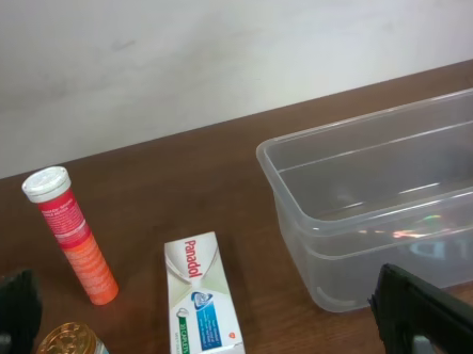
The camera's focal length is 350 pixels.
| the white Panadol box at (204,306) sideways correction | 4 millimeters to the left |
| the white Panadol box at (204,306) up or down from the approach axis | down |
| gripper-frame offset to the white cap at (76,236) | 107 millimeters to the left; 104 millimeters down; 154 millimeters forward |
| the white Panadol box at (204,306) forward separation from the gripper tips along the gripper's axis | 119 millimeters |
